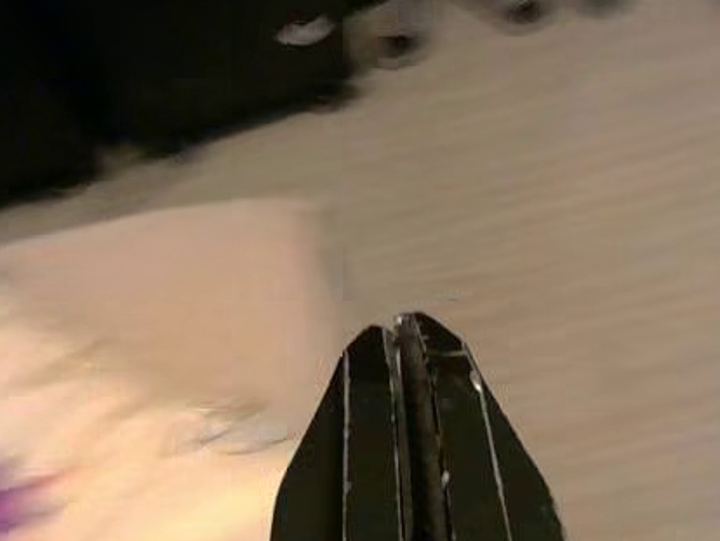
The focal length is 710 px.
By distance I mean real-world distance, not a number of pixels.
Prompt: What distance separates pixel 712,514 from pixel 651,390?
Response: About 163 mm

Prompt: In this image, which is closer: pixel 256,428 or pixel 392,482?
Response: Pixel 392,482

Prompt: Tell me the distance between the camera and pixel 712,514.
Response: About 853 mm

